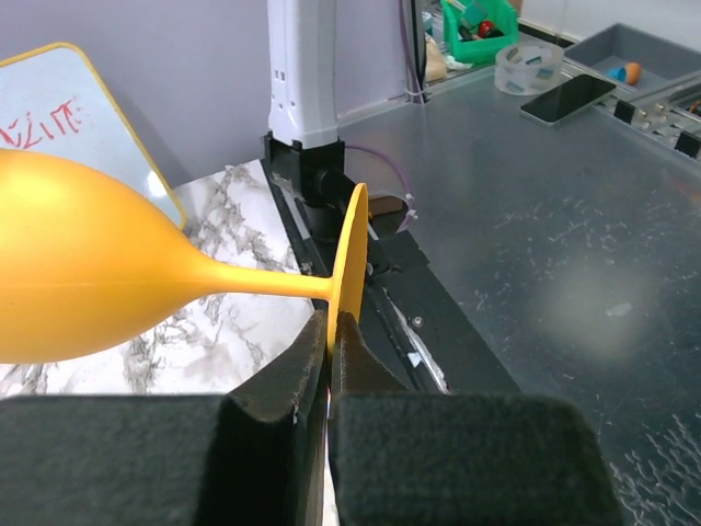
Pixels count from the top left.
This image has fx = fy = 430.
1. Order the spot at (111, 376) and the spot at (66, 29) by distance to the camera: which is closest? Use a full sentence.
Of the spot at (111, 376) and the spot at (66, 29), the shallower in depth is the spot at (111, 376).
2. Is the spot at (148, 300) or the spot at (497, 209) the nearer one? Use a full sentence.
Of the spot at (148, 300) and the spot at (497, 209), nearest the camera position is the spot at (148, 300).
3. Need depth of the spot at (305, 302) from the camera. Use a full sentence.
Looking through the camera, the spot at (305, 302) is about 500 millimeters away.
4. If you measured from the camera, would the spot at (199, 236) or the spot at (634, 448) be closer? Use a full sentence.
Comparing the spot at (199, 236) with the spot at (634, 448), the nearer to the camera is the spot at (634, 448).
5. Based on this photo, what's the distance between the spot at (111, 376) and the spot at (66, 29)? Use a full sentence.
The distance of the spot at (111, 376) from the spot at (66, 29) is about 471 millimeters.
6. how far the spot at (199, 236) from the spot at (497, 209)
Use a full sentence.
A straight line from the spot at (199, 236) to the spot at (497, 209) would be 415 millimeters long.
